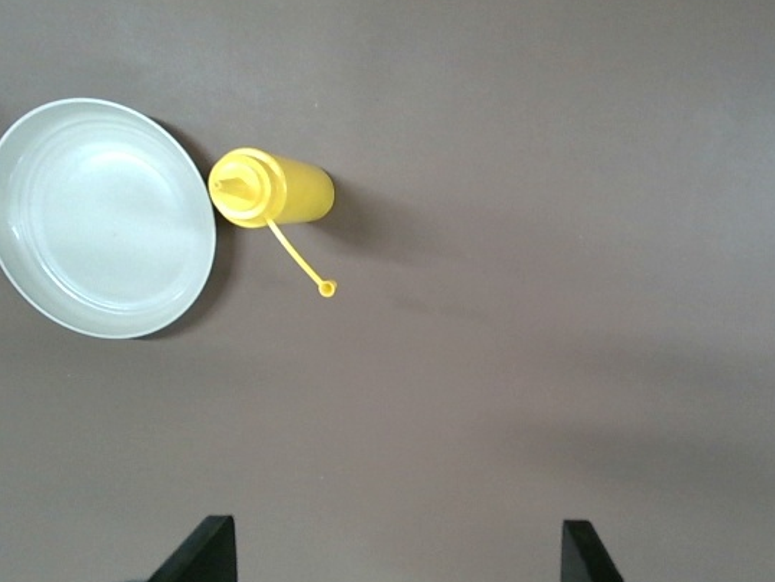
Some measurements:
Which way, and how far, should the hand shift sideways to be centered on the yellow squeeze bottle? Left 95 mm
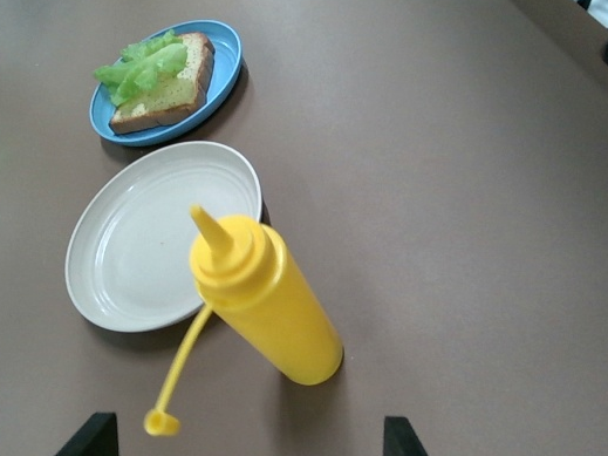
Which way, and how far, should the hand shift sideways to be centered on the bottle? Left 4 mm
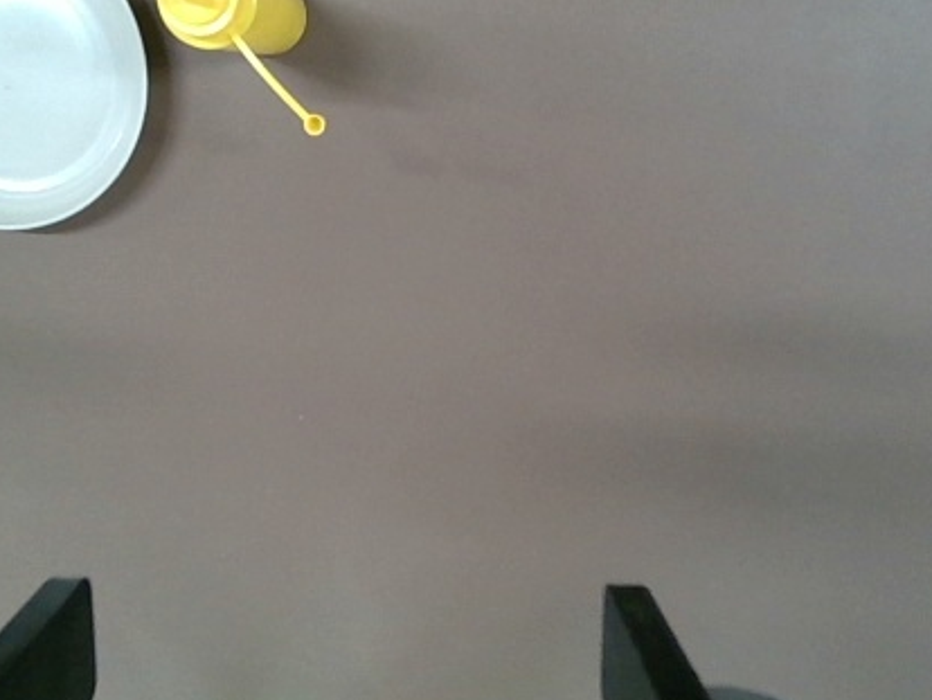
Which way, and how far, should the hand shift sideways to be centered on the yellow squeeze bottle? Left 74 mm
